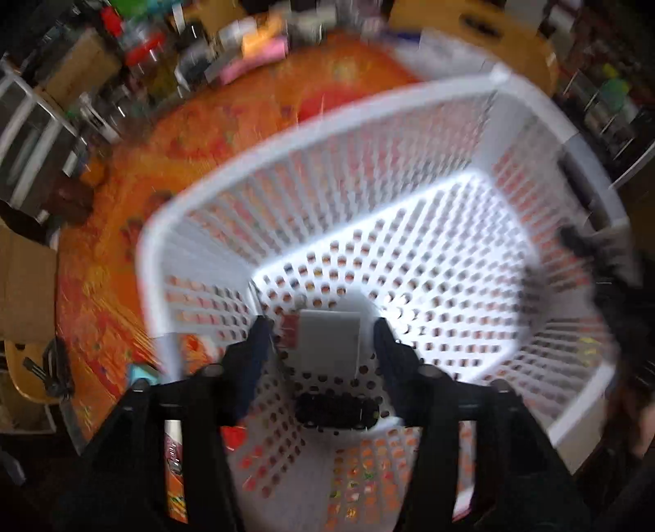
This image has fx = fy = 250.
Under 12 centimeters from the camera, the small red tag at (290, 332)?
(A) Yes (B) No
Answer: (B) No
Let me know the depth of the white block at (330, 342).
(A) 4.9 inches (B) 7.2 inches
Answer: (B) 7.2 inches
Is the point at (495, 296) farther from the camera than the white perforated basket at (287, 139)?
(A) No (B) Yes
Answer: (B) Yes
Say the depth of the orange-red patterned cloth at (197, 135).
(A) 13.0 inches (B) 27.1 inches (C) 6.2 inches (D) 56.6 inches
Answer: (A) 13.0 inches
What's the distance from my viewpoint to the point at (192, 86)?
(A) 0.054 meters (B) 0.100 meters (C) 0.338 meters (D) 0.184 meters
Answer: (C) 0.338 meters
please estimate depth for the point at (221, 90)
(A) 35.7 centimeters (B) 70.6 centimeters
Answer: (A) 35.7 centimeters
